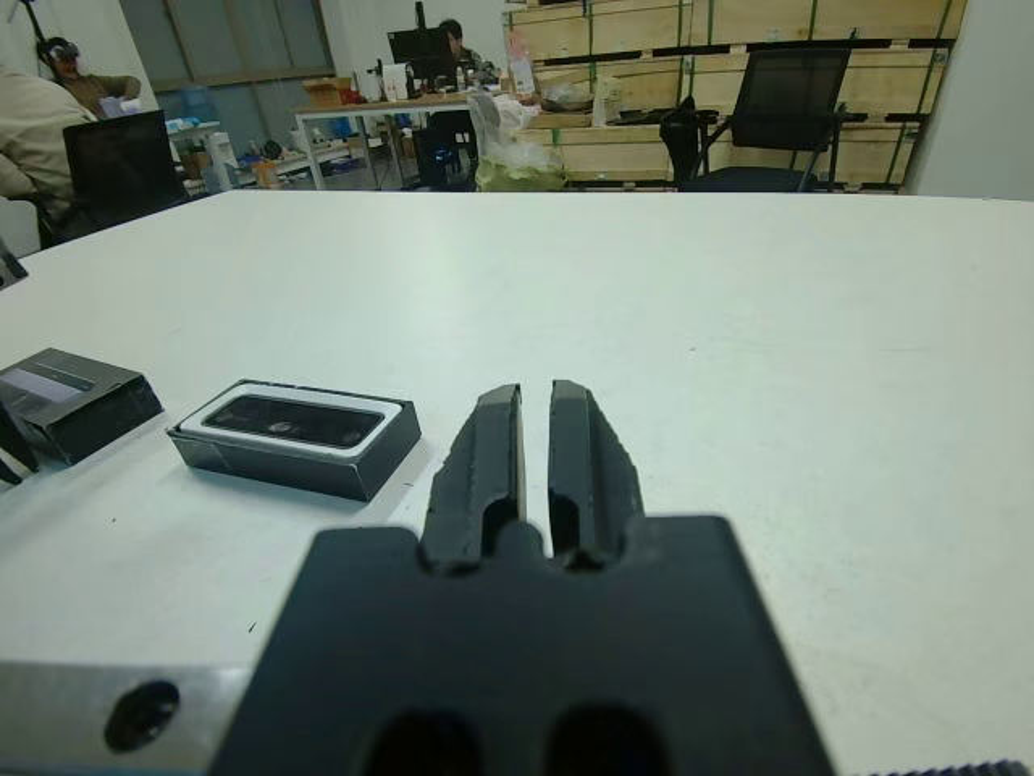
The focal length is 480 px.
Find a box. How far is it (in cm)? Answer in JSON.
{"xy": [293, 461], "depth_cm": 20.7}
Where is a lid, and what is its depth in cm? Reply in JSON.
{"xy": [73, 396], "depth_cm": 24.9}
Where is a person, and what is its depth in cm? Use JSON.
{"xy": [49, 113], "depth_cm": 163.7}
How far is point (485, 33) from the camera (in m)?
3.383
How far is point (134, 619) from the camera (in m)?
0.168
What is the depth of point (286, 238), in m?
0.567
